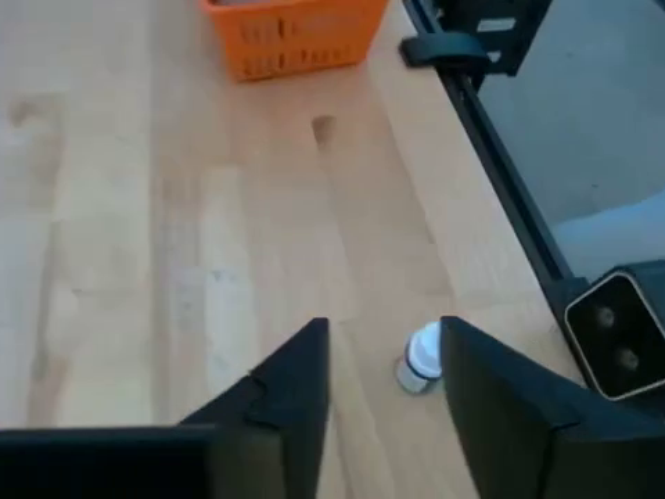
what is distance of the spot at pixel x=521, y=244 to the camera
[A] 12 cm
[B] 23 cm
[C] 48 cm
Answer: B
What is the distance between the camera and the spot at pixel x=317, y=136?
[A] 13 cm
[B] 6 cm
[C] 56 cm
[D] 27 cm
Answer: D
By how much does the camera's distance to the spot at pixel x=547, y=90 exceed its distance to the spot at pixel x=135, y=100?
[A] 245 cm
[B] 131 cm
Answer: B
Work out how far the spot at pixel x=312, y=347 is from the camera's viewpoint.
[A] 4 cm
[B] 9 cm
[C] 6 cm
Answer: B
How far off is the spot at pixel x=628, y=186 from whoever took this picture?
[A] 292 cm
[B] 64 cm
[C] 30 cm
[D] 137 cm
Answer: D
